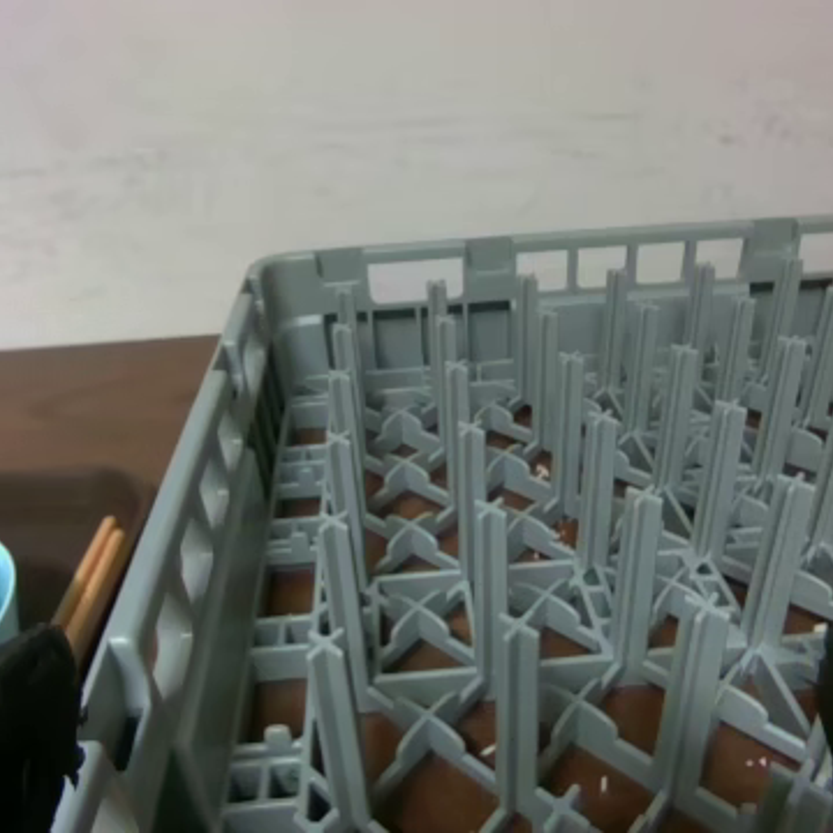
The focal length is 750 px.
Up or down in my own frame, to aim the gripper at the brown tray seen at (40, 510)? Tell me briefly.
You'd move down.
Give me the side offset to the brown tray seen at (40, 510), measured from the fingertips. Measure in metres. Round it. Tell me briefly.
Best guess: 0.22 m left.
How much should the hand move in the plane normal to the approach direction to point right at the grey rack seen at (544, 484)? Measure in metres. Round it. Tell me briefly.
You'd move 0.06 m right and 0.13 m down.
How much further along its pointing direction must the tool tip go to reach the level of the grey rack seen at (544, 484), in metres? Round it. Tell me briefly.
Still 0.27 m.
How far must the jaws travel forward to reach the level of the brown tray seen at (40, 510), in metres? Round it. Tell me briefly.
0.28 m from the fingertips.
